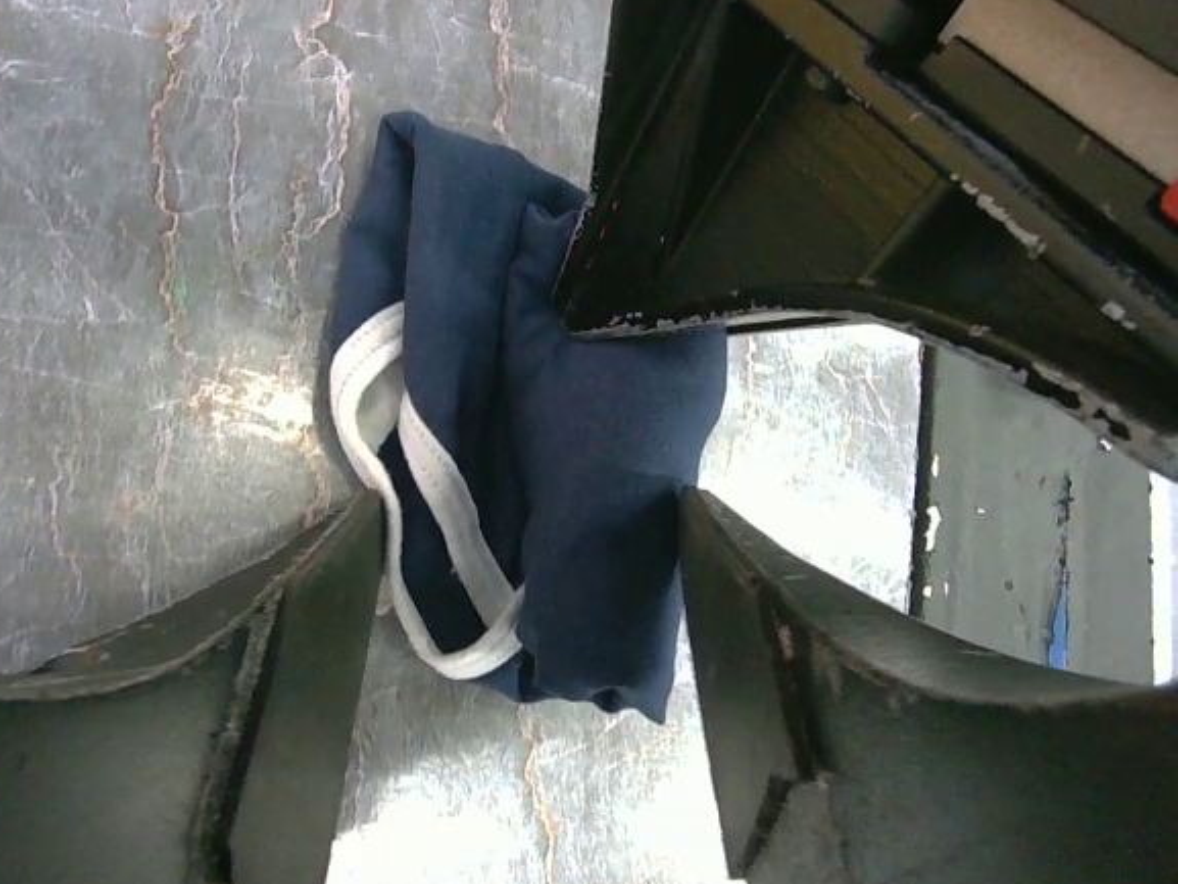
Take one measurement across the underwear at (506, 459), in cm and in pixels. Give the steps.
True size ~ 10.3 cm
Edge pixels: (468, 680), (557, 177)
Apparent size = sqrt((557 - 468)**2 + (680 - 177)**2) = 511 px
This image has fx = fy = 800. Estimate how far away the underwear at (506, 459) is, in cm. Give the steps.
Depth = focal length * true size / apparent size = 800 * 10.3 / 511 = 16.1 cm
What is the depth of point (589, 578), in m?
0.143
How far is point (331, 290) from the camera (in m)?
0.155
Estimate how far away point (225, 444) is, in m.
0.143
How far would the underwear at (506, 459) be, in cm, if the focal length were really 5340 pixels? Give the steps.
Depth = focal length * true size / apparent size = 5340 * 10.3 / 511 = 107.6 cm
